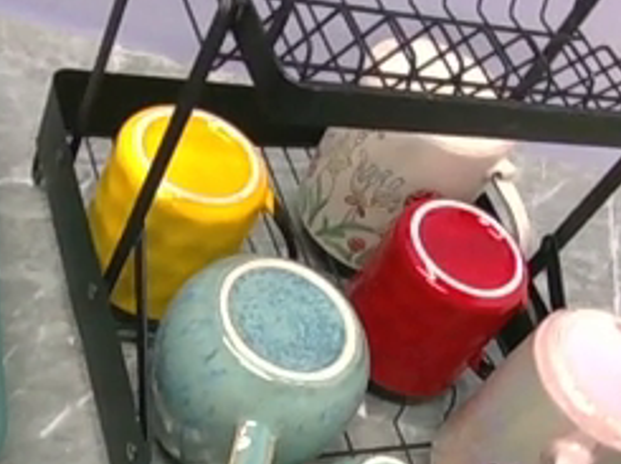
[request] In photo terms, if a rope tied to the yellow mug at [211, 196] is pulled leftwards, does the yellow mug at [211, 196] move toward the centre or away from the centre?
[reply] away from the centre
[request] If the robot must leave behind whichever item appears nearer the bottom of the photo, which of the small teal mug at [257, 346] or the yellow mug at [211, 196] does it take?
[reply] the yellow mug
